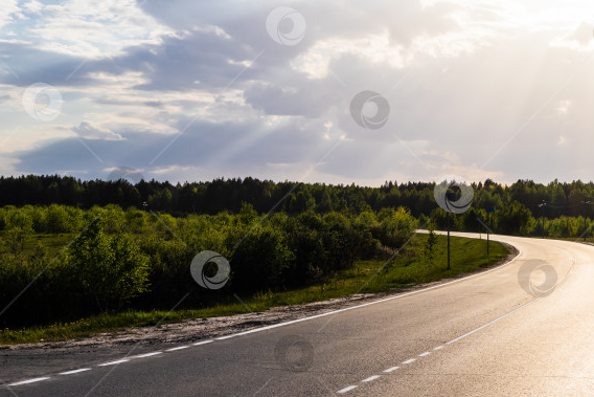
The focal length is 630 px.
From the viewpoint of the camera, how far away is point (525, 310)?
72.0ft

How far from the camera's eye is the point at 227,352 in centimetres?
1306

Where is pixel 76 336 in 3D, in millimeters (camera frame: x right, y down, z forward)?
(-5566, 3495, 15664)

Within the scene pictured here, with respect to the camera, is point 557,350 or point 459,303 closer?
point 557,350

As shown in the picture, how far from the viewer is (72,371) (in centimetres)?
1088

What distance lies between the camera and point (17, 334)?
626 inches

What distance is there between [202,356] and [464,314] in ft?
35.1

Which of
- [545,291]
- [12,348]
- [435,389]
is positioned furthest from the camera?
[545,291]

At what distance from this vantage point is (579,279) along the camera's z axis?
120 feet

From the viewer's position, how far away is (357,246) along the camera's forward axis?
70.0 meters

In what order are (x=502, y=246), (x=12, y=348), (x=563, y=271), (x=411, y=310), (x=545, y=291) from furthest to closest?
(x=502, y=246) → (x=563, y=271) → (x=545, y=291) → (x=411, y=310) → (x=12, y=348)

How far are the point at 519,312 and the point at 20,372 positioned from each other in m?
16.2

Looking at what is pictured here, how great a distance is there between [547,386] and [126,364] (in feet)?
24.7

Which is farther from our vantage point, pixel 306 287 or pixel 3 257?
pixel 306 287

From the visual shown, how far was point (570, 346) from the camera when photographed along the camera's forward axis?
1516cm

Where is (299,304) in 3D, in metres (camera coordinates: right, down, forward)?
(0.09, 3.98, 23.64)

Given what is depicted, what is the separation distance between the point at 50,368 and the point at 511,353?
9557 millimetres

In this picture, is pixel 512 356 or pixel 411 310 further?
pixel 411 310

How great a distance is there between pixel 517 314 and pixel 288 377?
12391mm

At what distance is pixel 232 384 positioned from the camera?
10.1 metres

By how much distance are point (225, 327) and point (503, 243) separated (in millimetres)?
64999

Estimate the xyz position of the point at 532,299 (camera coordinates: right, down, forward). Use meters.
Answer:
(9.45, 4.04, 25.67)

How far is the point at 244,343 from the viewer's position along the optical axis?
14.3 m
